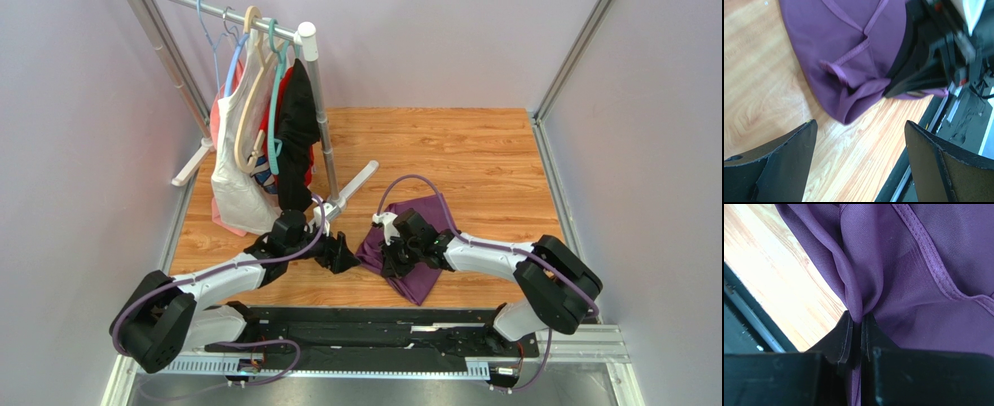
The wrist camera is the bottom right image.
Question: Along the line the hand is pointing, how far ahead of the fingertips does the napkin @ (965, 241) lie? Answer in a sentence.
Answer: The remaining forward travel before the fingers are even with the napkin @ (965, 241) is 2.0 centimeters.

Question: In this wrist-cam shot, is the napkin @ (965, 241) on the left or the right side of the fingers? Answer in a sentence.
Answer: The lateral correction needed for the napkin @ (965, 241) is to the right.

